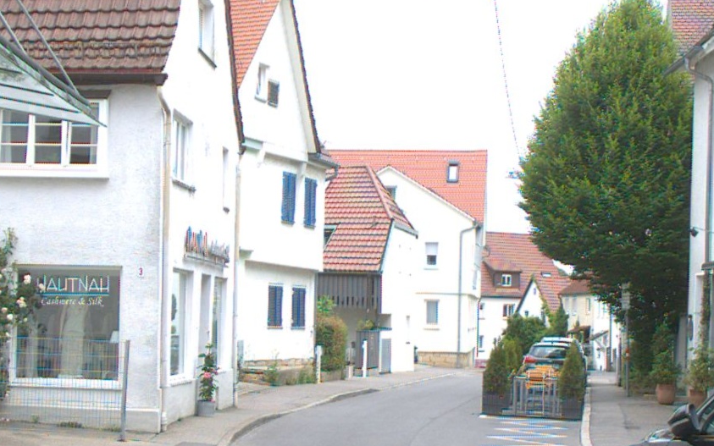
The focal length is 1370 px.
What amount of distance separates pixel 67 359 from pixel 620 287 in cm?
2057

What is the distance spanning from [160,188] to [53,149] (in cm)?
556

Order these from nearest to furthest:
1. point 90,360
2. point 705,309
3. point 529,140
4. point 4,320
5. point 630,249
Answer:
point 4,320
point 90,360
point 705,309
point 630,249
point 529,140

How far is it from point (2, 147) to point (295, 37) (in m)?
17.4

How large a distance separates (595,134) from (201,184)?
15.8 metres

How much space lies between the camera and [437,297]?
73.0m

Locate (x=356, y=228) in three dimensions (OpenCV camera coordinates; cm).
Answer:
(-4, 20, 5526)

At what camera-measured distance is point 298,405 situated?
28.9m

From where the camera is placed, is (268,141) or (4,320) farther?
(268,141)

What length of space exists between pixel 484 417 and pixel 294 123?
43.2ft

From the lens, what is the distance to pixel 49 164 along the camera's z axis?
24.7 m

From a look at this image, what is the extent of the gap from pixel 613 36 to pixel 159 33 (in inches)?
736

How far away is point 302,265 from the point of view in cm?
3884

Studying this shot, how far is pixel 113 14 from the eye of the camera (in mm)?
20874

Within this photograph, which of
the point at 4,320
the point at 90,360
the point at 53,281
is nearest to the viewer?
the point at 4,320

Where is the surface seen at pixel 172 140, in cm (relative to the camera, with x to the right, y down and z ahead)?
(-272, -115, 2012)

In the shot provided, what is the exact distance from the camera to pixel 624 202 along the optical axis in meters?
34.2

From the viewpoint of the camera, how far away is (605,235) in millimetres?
34473

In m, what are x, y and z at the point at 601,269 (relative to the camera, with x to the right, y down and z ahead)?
(6.60, 1.20, 37.22)

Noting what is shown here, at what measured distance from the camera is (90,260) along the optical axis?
19814 mm

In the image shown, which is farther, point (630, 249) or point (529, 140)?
point (529, 140)

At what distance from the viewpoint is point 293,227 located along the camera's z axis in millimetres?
38199

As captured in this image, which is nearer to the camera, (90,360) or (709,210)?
(90,360)
